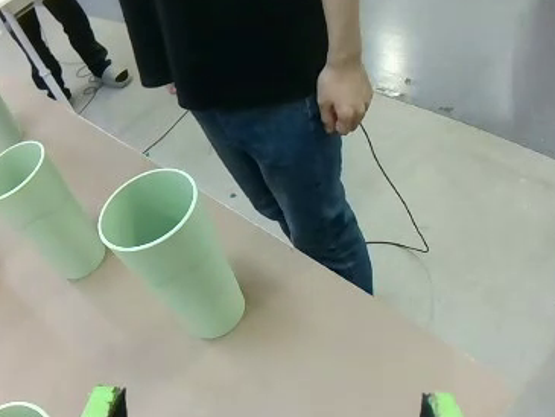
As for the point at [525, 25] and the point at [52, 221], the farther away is the point at [525, 25].
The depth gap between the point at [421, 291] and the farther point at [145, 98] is 3.6 ft.
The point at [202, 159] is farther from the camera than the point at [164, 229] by 5.7 ft.
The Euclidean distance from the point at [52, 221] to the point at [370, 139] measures 5.4 ft.
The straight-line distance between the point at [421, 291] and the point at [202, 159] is 3.6 ft.
